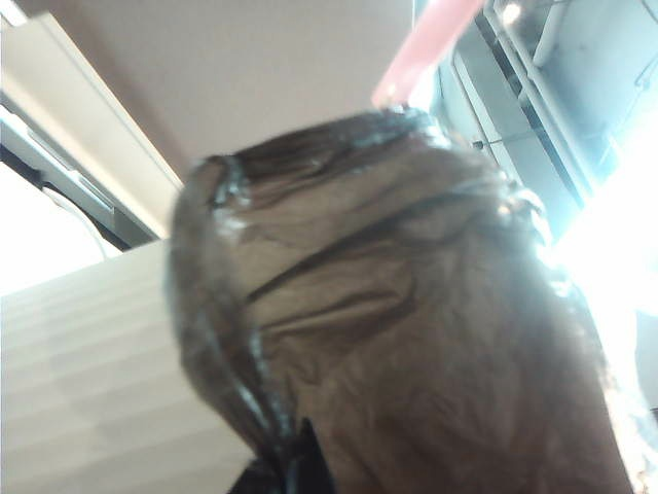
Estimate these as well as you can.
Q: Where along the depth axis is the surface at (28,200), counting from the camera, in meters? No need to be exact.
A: Approx. 0.35 meters.
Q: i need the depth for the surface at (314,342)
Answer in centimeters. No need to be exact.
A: Approx. 12 centimeters.
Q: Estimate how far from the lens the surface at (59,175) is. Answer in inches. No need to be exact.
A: Approx. 16 inches.
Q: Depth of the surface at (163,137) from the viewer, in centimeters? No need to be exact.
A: Approx. 52 centimeters.
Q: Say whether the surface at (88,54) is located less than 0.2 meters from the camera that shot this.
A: No.
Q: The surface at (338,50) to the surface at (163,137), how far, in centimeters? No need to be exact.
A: Approx. 21 centimeters.
